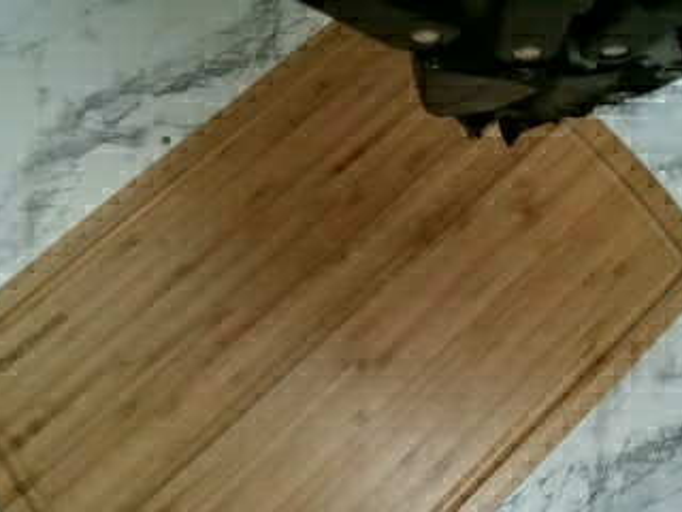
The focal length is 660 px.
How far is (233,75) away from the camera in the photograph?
0.463m

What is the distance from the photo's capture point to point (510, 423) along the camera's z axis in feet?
1.247

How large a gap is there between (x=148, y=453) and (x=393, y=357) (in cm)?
15.1

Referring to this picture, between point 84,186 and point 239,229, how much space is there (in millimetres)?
115

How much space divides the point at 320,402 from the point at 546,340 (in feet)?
0.457

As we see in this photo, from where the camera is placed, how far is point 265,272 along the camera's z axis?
40.8 centimetres

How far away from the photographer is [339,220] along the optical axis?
41.3 centimetres

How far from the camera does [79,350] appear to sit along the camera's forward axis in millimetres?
404

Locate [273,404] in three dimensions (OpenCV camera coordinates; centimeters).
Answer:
(-3.9, 8.7, 38.9)

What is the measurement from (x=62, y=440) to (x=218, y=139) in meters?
0.204

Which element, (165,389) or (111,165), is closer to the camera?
(165,389)

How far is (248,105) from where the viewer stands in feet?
1.439

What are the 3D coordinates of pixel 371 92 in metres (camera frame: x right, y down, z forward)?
(0.021, -0.108, 0.434)

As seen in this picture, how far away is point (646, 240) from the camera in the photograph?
1.309 ft

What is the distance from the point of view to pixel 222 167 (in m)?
0.427

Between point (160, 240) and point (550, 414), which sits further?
point (160, 240)

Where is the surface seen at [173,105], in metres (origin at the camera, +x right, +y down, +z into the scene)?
(-0.115, -0.104, 0.460)

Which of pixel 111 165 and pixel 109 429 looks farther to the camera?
pixel 111 165

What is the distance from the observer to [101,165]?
45.1 cm

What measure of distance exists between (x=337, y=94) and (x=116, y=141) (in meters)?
0.154

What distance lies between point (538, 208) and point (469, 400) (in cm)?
12.7
